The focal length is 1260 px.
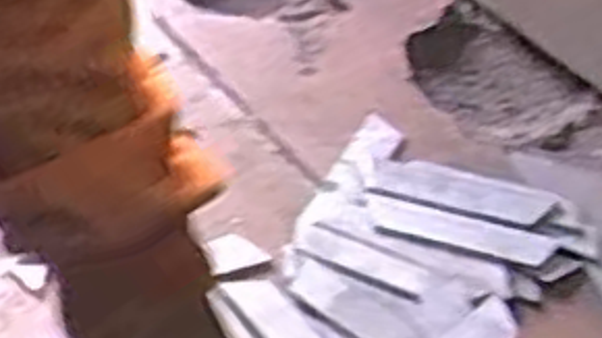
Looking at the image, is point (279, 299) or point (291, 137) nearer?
point (279, 299)

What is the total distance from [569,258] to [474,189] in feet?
0.211

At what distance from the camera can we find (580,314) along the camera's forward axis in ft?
2.065

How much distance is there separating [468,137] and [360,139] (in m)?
0.065

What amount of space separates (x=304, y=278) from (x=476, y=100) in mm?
195

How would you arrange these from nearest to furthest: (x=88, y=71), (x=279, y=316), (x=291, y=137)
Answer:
(x=88, y=71), (x=279, y=316), (x=291, y=137)

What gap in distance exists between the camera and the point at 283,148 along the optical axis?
0.730m

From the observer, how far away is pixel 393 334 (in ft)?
2.026

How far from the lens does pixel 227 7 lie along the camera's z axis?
844mm

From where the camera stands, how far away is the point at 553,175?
0.704 meters

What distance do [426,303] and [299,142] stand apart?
14.9 cm

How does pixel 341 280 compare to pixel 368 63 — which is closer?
pixel 341 280

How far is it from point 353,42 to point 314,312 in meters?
0.230

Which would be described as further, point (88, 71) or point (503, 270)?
point (503, 270)

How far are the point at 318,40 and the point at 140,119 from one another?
1.334ft

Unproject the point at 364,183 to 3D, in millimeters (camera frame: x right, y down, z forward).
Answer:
(35, 8, 698)

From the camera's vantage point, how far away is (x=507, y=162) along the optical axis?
71.2 cm

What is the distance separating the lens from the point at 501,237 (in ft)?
2.157

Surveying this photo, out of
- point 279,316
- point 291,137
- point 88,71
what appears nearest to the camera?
point 88,71

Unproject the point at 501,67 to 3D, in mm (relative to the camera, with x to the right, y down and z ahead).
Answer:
(126, -64, 794)

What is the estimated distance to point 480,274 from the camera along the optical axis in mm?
640

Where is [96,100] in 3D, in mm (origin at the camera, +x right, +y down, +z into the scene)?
(-64, -21, 393)

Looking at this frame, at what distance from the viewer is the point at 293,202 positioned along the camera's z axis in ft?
2.302
